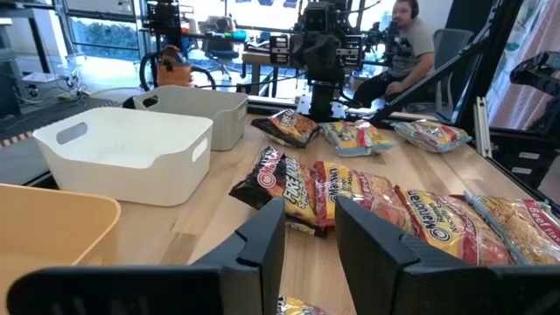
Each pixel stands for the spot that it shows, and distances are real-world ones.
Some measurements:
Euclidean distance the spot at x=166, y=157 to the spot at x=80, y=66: 170.0 inches
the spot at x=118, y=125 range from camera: 18.4 inches
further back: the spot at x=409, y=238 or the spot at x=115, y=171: the spot at x=115, y=171
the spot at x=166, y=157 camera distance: 13.2 inches
